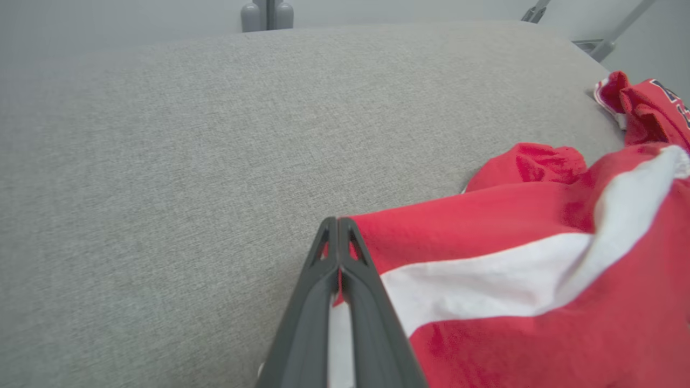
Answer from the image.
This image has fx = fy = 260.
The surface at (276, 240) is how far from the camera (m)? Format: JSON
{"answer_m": 0.156}
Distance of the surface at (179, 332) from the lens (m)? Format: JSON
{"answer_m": 0.125}
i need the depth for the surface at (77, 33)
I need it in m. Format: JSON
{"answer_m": 0.412}
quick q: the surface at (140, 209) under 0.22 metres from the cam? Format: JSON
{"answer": true}
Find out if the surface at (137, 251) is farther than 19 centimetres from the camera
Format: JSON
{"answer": false}
